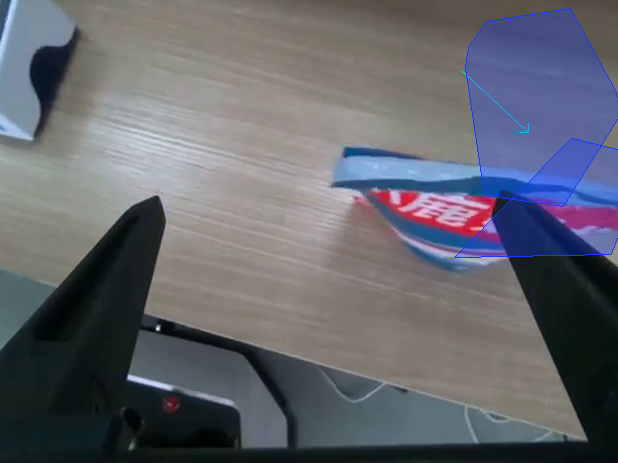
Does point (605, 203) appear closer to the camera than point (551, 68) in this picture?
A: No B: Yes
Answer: B
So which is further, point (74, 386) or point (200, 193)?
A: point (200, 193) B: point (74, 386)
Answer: A
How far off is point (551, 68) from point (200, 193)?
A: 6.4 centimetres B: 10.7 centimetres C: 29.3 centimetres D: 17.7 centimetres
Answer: C
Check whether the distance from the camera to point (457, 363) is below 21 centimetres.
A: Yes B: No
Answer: B
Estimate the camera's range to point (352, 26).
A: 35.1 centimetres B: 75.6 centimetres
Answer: A
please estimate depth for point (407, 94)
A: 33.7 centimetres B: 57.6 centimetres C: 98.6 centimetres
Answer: A
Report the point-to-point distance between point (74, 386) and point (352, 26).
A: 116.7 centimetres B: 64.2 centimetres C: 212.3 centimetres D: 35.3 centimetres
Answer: D
